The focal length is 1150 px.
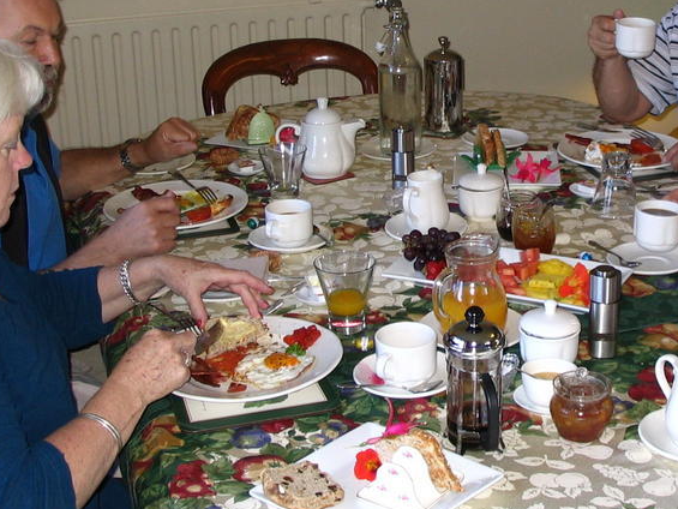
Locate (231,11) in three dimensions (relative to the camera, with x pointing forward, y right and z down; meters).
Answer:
(3.85, -0.36, -0.81)

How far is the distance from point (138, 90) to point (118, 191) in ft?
4.75

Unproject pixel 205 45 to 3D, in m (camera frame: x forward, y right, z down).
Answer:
(3.86, -0.44, -0.70)

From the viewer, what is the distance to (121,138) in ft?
12.6

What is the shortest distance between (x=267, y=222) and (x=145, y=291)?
0.30 meters

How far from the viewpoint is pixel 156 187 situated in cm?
243

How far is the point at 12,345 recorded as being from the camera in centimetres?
152

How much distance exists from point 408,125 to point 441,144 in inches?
3.5

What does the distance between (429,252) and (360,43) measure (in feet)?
7.42

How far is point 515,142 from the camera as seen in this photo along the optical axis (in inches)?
103

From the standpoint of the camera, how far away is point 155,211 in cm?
209

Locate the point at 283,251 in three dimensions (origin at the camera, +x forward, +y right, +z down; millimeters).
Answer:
(2064, -97, -6)

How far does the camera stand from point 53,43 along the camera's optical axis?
7.37ft

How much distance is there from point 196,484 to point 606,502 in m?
0.48

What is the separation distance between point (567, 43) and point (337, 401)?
308 cm

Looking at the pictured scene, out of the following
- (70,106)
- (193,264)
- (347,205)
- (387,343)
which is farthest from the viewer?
(70,106)

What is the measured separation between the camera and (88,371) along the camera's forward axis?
2.36 metres

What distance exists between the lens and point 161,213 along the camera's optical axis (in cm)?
209

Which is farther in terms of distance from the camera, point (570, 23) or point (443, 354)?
point (570, 23)

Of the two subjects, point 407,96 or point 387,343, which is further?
point 407,96

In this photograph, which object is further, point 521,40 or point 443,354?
point 521,40

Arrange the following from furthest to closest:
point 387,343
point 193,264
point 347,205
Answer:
point 347,205
point 193,264
point 387,343

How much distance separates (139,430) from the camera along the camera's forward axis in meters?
1.55
